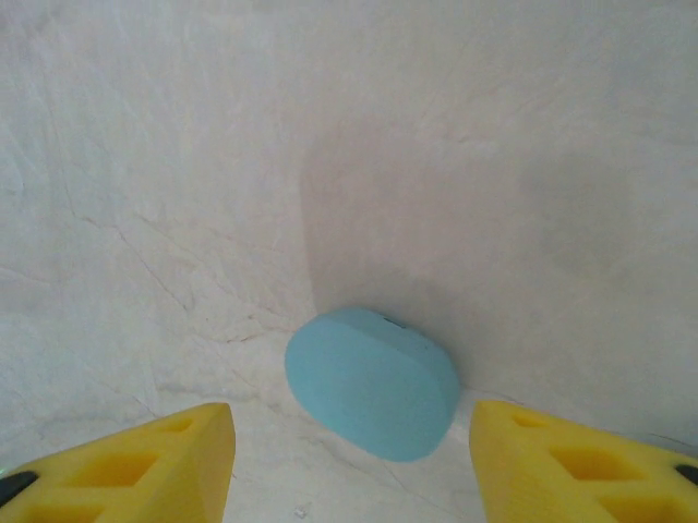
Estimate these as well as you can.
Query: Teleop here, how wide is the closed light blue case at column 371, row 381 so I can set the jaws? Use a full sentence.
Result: The estimated width of the closed light blue case at column 371, row 381 is 5.8 centimeters.
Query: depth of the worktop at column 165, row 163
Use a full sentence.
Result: The camera is separated from the worktop at column 165, row 163 by 19.7 centimeters.
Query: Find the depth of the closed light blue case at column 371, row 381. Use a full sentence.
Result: Along the camera's viewing axis, the closed light blue case at column 371, row 381 is 13.5 centimeters out.
